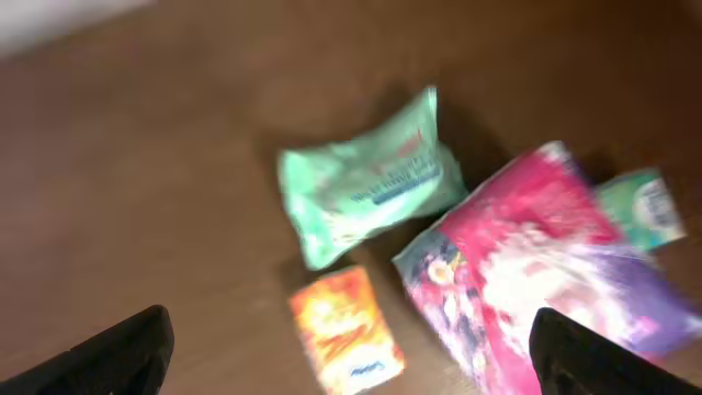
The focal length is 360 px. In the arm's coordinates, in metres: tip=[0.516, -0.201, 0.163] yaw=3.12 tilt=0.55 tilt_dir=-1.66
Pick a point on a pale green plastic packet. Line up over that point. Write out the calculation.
Pale green plastic packet: at (364, 182)
Spot straight below the gripper: (339, 275)
Offset right in the image ≈ 0.015 m
Offset up in the image ≈ 0.058 m
Image right, in the arm's axes = (cos(yaw), sin(yaw)) = (cos(3.12), sin(3.12)) = (-1.000, 0.022)
Image up, in the arm's axes = (-sin(yaw), cos(yaw)) = (-0.022, -1.000)
Move = offset right * image right + offset up * image up = 0.015 * (-1.000, 0.022) + 0.058 * (-0.022, -1.000) = (-0.016, -0.058) m
Target = tip + move = (0.516, -0.201) + (-0.016, -0.058) = (0.500, -0.259) m
Length of the move = sqrt((-0.016)^2 + (-0.058)^2) = 0.060 m
Lined up to begin with (within 0.02 m)? 0.060 >= 0.02, so no
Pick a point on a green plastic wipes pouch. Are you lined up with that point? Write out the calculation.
Green plastic wipes pouch: at (634, 198)
Spot straight below the gripper: (339, 275)
Offset right in the image ≈ 0.193 m
Offset up in the image ≈ 0.052 m
Image right, in the arm's axes = (cos(yaw), sin(yaw)) = (cos(3.12), sin(3.12)) = (-1.000, 0.022)
Image up, in the arm's axes = (-sin(yaw), cos(yaw)) = (-0.022, -1.000)
Move = offset right * image right + offset up * image up = 0.193 * (-1.000, 0.022) + 0.052 * (-0.022, -1.000) = (-0.194, -0.048) m
Target = tip + move = (0.516, -0.201) + (-0.194, -0.048) = (0.322, -0.249) m
Length of the move = sqrt((-0.194)^2 + (-0.048)^2) = 0.200 m
Lined up (within 0.02 m)? 0.200 >= 0.02, so no
